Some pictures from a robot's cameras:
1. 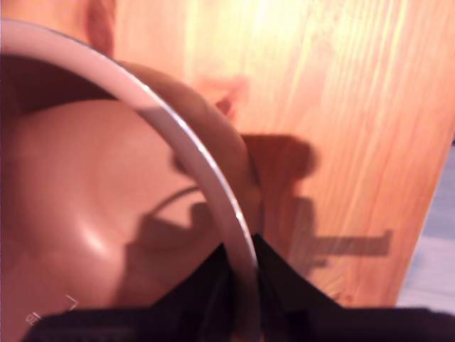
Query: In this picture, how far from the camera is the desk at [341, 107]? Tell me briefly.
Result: 22.2 cm, roughly.
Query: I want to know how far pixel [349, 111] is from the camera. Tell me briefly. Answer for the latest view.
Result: That's 22.2 cm.
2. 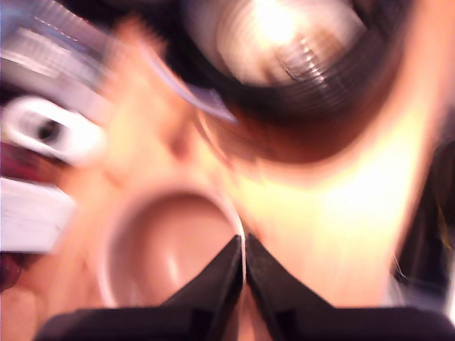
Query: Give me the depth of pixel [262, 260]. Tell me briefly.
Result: It's roughly 10.5 cm from the lens.
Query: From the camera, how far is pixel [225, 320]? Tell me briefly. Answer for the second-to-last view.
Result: 10.0 cm or so.
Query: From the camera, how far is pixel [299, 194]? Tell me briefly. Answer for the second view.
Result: It's roughly 41.4 cm from the lens.
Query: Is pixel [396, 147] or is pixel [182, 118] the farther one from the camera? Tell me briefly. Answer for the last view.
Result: Pixel [182, 118] lies farther out.
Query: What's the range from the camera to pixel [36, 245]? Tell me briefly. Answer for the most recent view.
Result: I'd estimate 51.2 cm.
